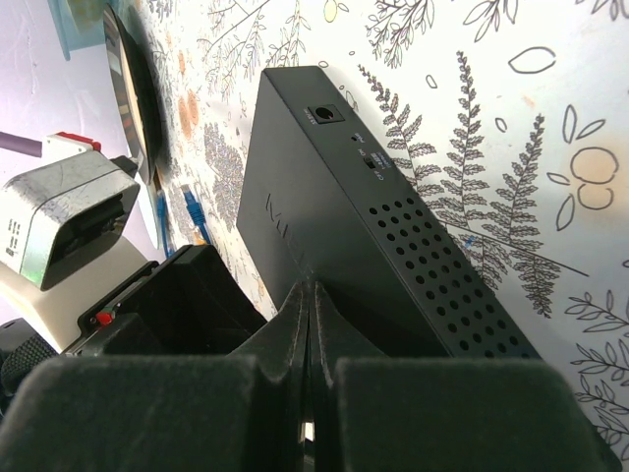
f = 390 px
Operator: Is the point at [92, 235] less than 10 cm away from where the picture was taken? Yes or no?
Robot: no
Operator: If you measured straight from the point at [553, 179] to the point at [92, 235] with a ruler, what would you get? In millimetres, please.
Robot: That's roughly 163 mm.
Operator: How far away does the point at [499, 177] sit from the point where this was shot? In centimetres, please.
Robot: I'd estimate 9.9 cm.
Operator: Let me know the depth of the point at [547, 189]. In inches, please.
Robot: Estimated at 3.5 in.
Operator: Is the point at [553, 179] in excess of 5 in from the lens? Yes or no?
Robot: no
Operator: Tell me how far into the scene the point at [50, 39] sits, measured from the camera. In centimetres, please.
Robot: Somewhere near 61.3 cm.
